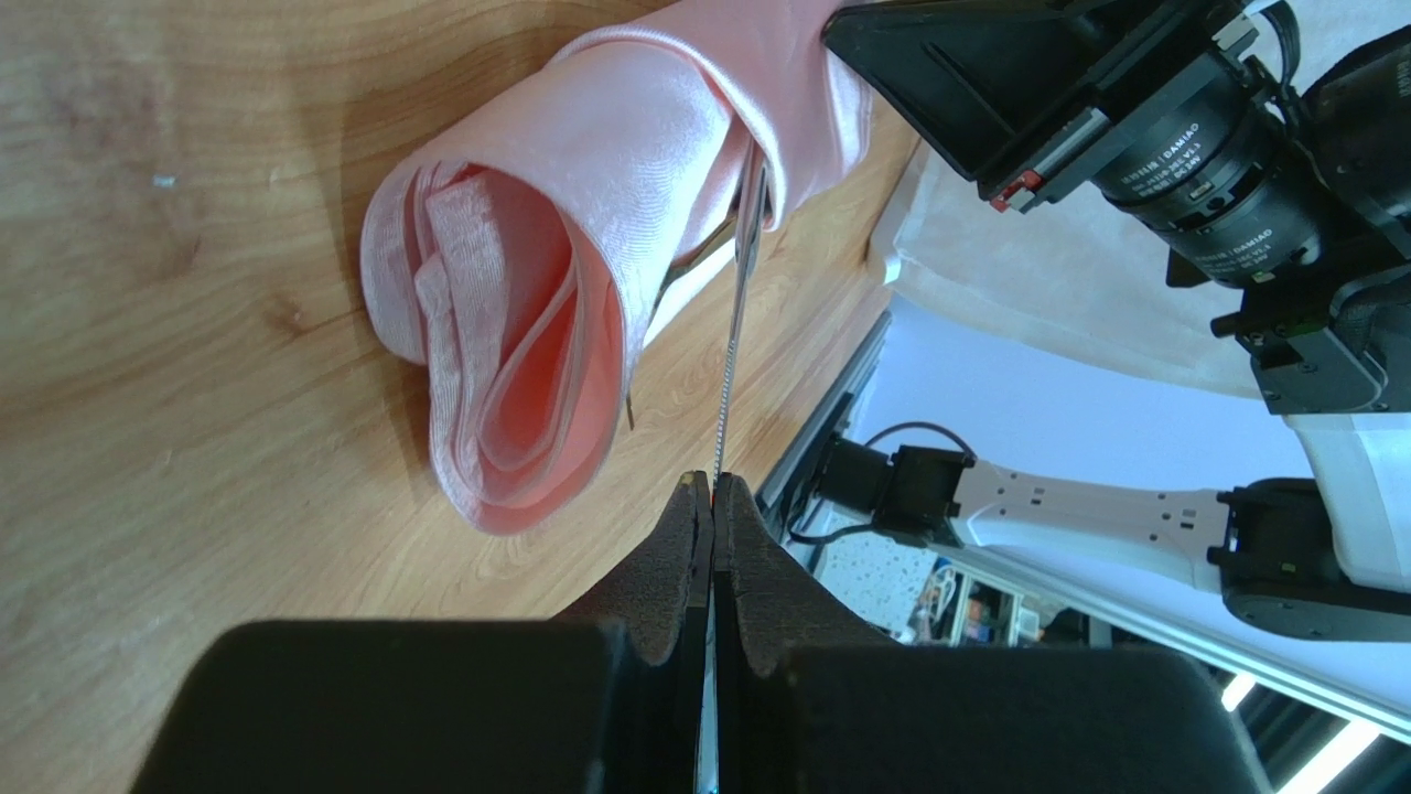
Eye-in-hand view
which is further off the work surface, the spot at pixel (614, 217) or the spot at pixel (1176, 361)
It's the spot at pixel (1176, 361).
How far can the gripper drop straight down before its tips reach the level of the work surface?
I'd estimate 5.8 cm.
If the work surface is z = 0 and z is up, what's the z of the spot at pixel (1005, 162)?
It's 8.6 cm up.
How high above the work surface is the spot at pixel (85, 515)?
Its height is 0.0 cm.
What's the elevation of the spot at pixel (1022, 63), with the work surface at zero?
It's 7.9 cm up.
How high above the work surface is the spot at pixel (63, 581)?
Its height is 0.0 cm.
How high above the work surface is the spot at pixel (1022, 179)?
Its height is 9.4 cm.
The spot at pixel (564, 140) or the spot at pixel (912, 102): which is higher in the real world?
The spot at pixel (912, 102) is higher.
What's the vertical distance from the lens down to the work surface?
It's 9.4 cm up.
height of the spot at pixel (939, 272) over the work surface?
It's 5.9 cm up.
